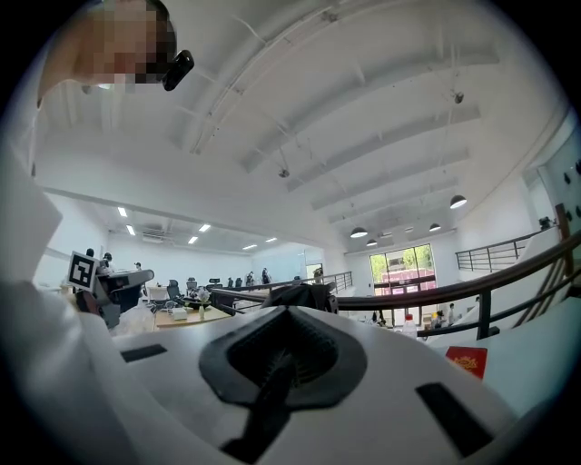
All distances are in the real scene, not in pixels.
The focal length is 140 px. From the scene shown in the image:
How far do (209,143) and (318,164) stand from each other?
2.46 metres

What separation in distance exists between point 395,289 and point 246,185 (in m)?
7.56

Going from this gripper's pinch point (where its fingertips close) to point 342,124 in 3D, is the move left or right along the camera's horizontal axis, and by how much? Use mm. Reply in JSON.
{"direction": "right", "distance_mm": 989}

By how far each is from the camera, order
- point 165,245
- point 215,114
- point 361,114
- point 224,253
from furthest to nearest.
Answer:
point 224,253
point 165,245
point 361,114
point 215,114

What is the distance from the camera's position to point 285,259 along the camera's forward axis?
21.647ft

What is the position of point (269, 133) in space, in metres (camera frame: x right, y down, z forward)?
(-0.396, -1.857, 2.159)

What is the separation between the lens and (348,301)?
2.473ft

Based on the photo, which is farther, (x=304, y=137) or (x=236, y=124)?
(x=304, y=137)

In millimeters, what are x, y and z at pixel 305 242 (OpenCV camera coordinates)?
(483, 249, 4499)

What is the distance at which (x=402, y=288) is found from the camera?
5244mm

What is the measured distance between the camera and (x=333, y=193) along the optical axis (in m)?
4.48

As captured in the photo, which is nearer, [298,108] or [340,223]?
[298,108]

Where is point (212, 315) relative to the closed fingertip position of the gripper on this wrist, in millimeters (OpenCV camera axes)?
(-902, 893, 1233)

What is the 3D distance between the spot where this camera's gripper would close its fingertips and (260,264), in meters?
7.21

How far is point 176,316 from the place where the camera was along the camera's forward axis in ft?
3.44

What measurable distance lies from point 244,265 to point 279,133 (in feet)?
21.48

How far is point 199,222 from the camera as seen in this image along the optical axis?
216.5 cm

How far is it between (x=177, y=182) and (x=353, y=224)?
257.48 inches

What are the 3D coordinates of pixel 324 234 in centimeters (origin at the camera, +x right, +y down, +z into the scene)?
(136.7, 1.0, 547.0)

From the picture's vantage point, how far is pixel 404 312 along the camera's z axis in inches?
194.53

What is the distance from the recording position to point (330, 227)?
6025 millimetres

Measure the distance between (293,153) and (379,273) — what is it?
6.73 m

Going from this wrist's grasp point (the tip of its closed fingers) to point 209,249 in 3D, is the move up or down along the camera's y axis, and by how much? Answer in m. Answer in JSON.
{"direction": "down", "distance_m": 0.653}

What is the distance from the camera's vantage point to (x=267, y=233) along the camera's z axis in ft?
10.70

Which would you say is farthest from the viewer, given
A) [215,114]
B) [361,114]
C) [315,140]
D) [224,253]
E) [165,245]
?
[224,253]

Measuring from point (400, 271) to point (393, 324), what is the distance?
258.8 centimetres

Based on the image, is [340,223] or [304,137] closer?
[304,137]
